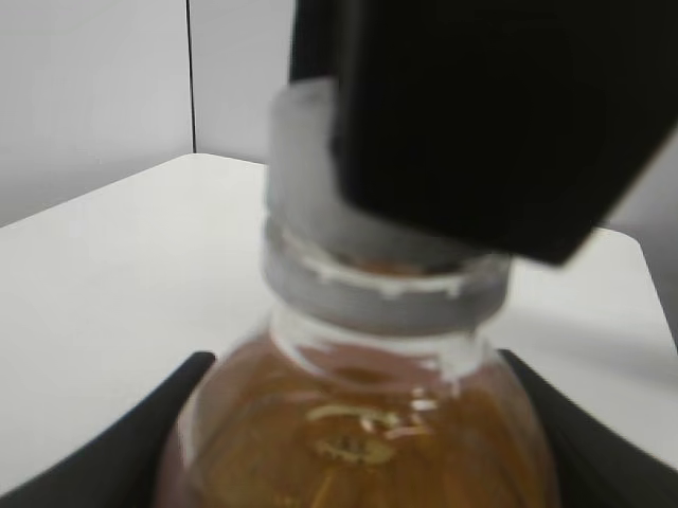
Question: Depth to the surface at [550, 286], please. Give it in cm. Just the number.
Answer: 42.3

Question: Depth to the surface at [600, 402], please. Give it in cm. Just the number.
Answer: 30.2

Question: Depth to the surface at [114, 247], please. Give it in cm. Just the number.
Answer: 43.8

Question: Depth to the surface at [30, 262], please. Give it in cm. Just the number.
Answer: 40.4

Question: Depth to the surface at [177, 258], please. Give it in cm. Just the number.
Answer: 42.7

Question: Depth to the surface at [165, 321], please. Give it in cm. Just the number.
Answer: 34.7

